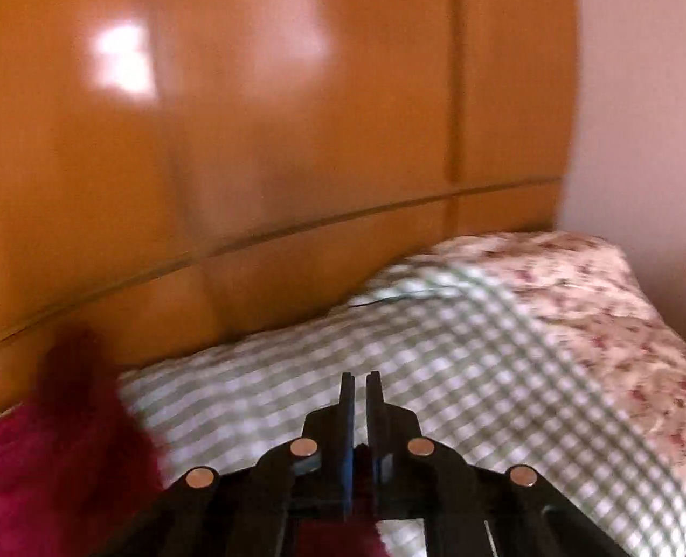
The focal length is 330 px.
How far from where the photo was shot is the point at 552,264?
0.479m

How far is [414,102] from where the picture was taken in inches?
16.27

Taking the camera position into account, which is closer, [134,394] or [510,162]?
[134,394]

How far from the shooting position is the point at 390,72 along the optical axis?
37.6 cm

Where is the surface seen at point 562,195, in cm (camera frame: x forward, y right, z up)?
(67.0, 54.1, 22.0)

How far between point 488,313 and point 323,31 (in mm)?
428

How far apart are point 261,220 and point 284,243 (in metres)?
0.051

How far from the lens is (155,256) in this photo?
14.61 inches

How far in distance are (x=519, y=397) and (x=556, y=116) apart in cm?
59.0

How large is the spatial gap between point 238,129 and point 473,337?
0.389 m

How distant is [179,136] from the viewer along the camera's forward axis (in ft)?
1.034

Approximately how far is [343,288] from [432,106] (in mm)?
321

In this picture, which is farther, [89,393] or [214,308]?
[214,308]

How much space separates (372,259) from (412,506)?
0.478m

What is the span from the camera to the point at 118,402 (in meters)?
0.314

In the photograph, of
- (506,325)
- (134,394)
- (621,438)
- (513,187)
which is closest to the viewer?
(621,438)

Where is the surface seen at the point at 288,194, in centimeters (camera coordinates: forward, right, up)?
(41.3, -7.1, 10.9)

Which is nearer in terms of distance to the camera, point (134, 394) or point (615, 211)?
point (134, 394)

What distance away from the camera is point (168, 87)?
0.279 m

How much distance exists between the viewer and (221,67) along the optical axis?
0.962 ft

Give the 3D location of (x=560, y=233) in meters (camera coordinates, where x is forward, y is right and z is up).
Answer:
(0.554, 0.434, 0.100)

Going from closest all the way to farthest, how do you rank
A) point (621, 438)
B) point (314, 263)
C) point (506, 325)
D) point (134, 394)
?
point (621, 438) → point (134, 394) → point (506, 325) → point (314, 263)

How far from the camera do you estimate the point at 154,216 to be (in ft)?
1.139
